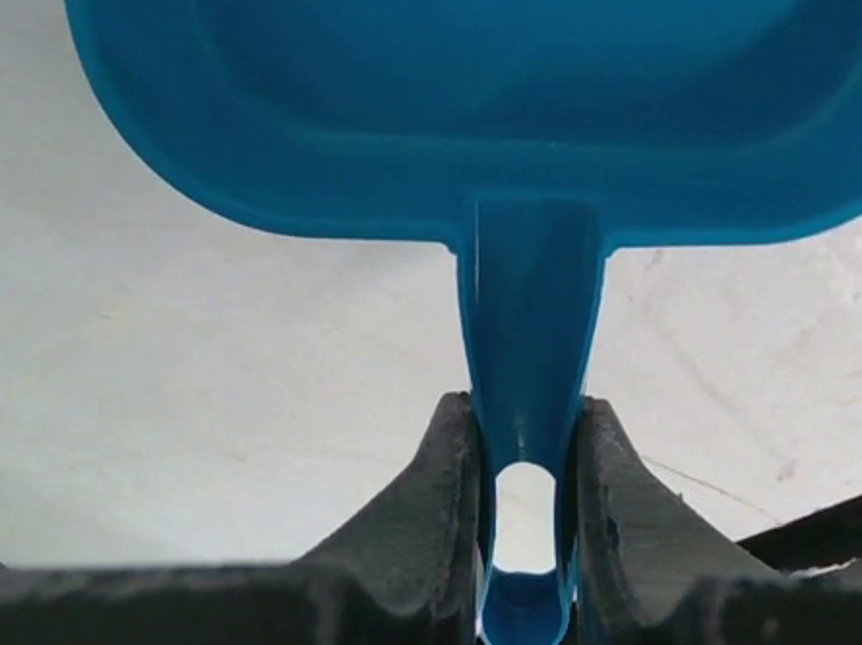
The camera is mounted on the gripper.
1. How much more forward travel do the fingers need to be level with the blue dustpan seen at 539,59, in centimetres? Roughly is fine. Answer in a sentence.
Depth-wise, along the approach, the blue dustpan seen at 539,59 lies in front of the fingers by 4 cm.
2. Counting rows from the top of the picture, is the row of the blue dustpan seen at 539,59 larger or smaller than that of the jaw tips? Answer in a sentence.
The row number is smaller for the blue dustpan seen at 539,59.
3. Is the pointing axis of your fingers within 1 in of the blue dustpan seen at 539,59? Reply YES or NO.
NO
